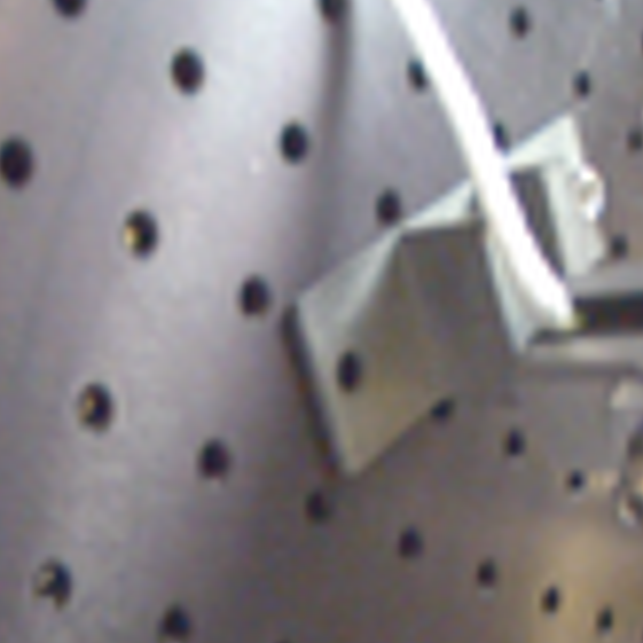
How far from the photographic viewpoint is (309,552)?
16.8cm

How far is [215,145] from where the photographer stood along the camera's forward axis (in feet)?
0.51

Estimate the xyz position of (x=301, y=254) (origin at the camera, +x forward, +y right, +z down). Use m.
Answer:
(0.167, -0.004, -0.010)

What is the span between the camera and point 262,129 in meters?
0.16

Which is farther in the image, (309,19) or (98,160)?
(309,19)

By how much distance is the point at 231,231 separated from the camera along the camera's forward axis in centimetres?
15.9

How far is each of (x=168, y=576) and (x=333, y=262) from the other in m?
0.06

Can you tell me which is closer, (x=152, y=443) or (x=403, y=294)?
(x=152, y=443)

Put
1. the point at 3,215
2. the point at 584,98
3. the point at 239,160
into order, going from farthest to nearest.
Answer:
the point at 584,98 > the point at 239,160 > the point at 3,215

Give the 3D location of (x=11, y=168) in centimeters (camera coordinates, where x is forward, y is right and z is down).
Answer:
(14.6, -5.8, -2.2)

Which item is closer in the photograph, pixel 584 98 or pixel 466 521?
pixel 466 521

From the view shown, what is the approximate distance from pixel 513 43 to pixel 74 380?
12.3cm

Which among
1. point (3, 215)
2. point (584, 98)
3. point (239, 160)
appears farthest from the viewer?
point (584, 98)

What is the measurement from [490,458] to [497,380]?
3.4 cm

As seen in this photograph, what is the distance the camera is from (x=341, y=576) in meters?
0.17

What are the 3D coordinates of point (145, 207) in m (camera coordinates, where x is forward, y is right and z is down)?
(0.150, -0.033, -0.016)

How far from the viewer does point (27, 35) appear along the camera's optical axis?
0.450 feet

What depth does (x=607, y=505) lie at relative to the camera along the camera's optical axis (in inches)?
8.59

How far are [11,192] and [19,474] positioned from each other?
37 mm

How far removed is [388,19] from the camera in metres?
0.18

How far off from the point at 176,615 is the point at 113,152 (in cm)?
6.8

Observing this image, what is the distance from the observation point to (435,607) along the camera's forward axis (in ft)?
0.61

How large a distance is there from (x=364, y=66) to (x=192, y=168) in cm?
4.4
